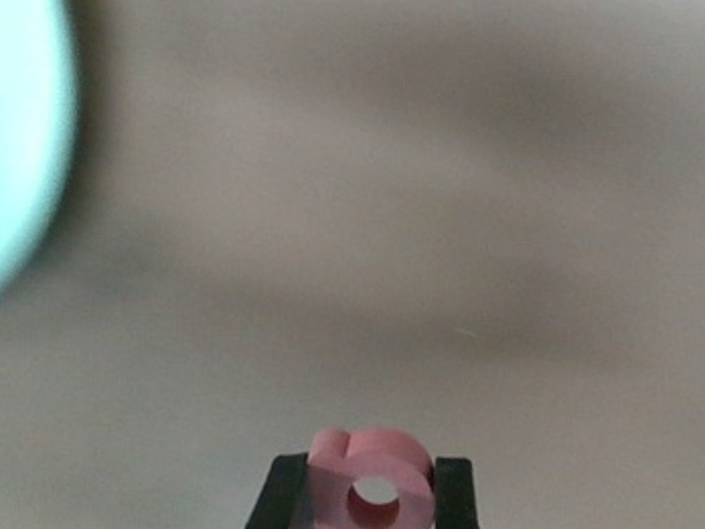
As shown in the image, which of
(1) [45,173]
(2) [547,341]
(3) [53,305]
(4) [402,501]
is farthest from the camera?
(3) [53,305]

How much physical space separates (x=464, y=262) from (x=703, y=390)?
0.087 meters

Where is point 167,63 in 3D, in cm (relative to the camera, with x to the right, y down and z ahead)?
(-5.3, -5.8, 22.7)

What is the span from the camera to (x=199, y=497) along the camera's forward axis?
29.6 cm

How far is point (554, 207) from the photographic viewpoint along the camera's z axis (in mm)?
225

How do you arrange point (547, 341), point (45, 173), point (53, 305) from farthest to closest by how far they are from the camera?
point (53, 305) > point (547, 341) > point (45, 173)

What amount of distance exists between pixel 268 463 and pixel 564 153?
0.150 meters

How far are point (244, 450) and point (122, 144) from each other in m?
0.114

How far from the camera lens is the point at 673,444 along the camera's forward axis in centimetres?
25.3

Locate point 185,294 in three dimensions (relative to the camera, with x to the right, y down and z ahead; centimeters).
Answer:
(-5.3, 0.9, 26.0)

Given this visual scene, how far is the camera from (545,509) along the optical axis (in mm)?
272

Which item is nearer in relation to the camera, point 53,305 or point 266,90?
point 266,90

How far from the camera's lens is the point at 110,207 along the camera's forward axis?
25.0cm

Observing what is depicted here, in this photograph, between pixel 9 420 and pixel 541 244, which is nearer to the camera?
pixel 541 244

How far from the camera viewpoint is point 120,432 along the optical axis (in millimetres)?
289

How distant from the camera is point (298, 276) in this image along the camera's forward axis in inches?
9.83

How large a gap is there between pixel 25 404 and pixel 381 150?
16.1 centimetres

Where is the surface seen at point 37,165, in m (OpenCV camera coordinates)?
(-0.087, -0.028, 0.223)

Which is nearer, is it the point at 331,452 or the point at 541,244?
the point at 331,452

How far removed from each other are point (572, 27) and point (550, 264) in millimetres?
71

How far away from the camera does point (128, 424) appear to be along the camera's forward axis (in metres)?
0.287

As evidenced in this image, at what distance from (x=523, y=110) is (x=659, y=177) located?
4.4 cm

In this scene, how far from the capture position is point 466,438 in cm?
26.5
